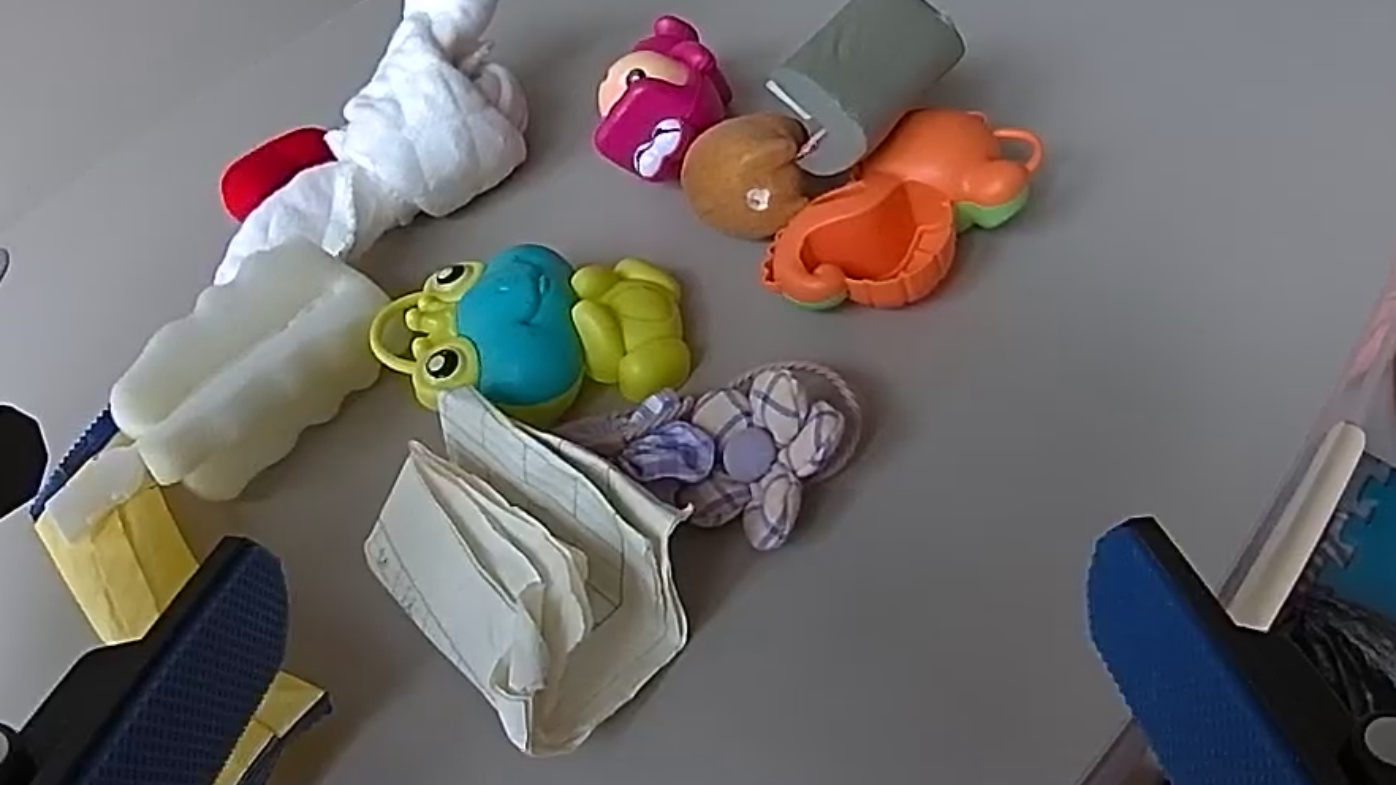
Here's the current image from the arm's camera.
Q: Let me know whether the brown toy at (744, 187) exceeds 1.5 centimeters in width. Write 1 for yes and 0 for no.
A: 1
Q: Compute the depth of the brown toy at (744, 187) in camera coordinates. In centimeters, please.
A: 26.3 centimeters.
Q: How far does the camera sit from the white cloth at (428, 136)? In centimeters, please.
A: 30.2 centimeters.
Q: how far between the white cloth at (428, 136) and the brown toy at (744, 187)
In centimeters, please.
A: 10.7 centimeters.
